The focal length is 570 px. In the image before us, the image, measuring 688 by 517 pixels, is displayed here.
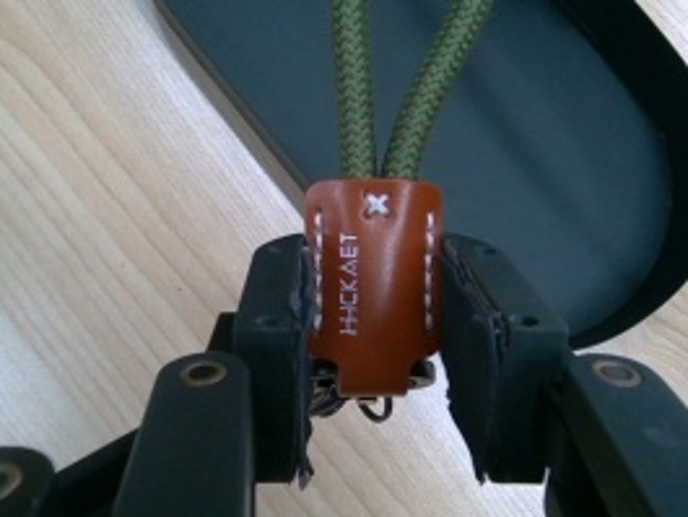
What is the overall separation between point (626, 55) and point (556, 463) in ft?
0.765

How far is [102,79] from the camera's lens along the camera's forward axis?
24.2 centimetres

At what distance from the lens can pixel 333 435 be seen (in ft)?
0.754

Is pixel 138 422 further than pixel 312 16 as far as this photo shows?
No

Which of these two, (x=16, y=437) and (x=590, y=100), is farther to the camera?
(x=590, y=100)

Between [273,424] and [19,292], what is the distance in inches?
7.74

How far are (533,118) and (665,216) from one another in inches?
2.86

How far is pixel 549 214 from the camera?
24.8cm

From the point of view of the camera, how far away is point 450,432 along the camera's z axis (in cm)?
23.4

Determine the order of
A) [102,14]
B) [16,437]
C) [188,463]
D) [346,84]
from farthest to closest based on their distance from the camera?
[102,14] > [16,437] > [346,84] > [188,463]

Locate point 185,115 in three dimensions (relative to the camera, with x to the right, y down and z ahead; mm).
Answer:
(-69, -62, 243)

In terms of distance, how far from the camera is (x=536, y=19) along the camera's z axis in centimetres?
26.1

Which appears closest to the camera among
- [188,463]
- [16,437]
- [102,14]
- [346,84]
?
[188,463]

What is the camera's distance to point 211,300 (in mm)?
233

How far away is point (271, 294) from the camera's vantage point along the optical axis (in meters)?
0.081

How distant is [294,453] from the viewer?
3.01 inches

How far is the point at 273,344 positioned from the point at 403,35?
21.8 centimetres

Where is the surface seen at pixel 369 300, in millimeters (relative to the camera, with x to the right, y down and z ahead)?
(4, 6, 85)

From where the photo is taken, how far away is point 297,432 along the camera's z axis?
0.250 feet

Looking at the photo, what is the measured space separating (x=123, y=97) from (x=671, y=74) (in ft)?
0.764

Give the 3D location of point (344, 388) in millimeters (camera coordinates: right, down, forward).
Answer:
(0, 20, 85)

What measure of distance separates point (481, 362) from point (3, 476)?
58 mm
